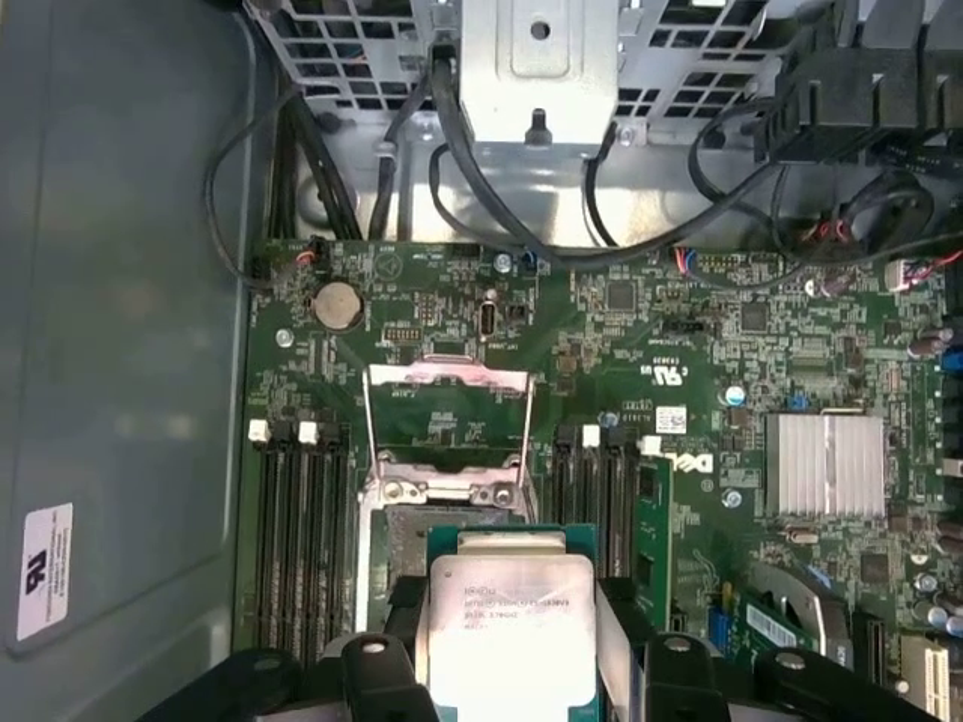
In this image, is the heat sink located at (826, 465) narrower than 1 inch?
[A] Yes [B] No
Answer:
[B] No
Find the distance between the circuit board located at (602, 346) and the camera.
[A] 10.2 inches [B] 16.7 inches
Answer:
[A] 10.2 inches
